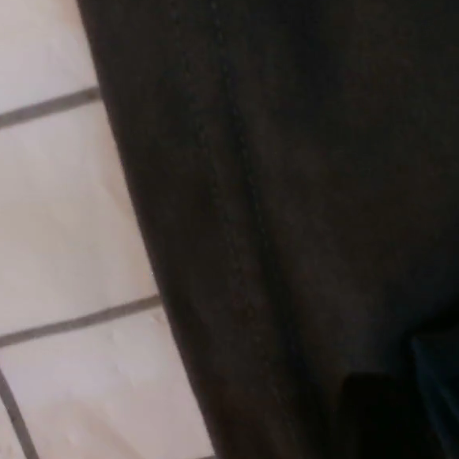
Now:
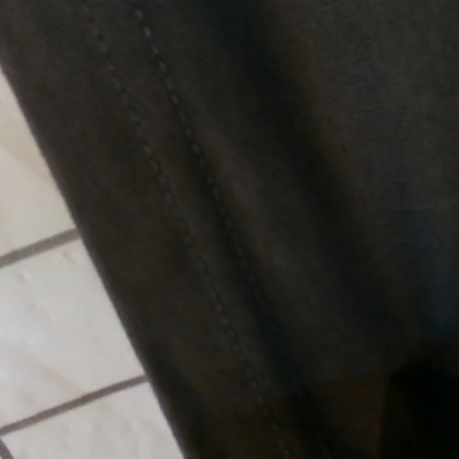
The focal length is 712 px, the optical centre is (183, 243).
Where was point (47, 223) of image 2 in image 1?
[147, 283]
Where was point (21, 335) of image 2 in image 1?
[102, 398]
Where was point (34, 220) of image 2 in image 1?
[133, 280]
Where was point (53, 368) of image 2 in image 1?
[127, 438]
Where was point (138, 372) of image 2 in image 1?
[213, 453]
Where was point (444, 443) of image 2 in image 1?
on the gripper
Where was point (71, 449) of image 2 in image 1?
out of view
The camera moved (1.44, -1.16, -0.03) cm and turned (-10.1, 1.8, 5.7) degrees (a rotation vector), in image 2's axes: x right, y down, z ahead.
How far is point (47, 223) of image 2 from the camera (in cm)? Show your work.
Match in image 1: (147, 283)
Lens distortion: small
With the camera's turn undone = (147, 283) rotated by (10.1, -1.8, -5.7) degrees = (122, 162)
Shift in x = 122 - 47 = 75 px
Pixels from centre = 122 - 183 = -61 px
Depth = (focal length * move right - pixels from centre * move ahead) / shift = (712 * 1.44 - (-61) * (-0.03)) / 75 = (1025.28 - 1.83) / 75 = 1023.45 / 75 = 13.6 cm
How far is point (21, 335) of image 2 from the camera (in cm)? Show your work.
Match in image 1: (102, 398)
Lens distortion: small
With the camera's turn undone = (102, 398) rotated by (10.1, -1.8, -5.7) degrees = (91, 279)
Shift in x = 91 - 21 = 70 px
Pixels from centre = 91 - 183 = -92 px
Depth = (focal length * move right - pixels from centre * move ahead) / shift = (712 * 1.44 - (-92) * (-0.03)) / 70 = (1025.28 - 2.76) / 70 = 1022.52 / 70 = 14.6 cm
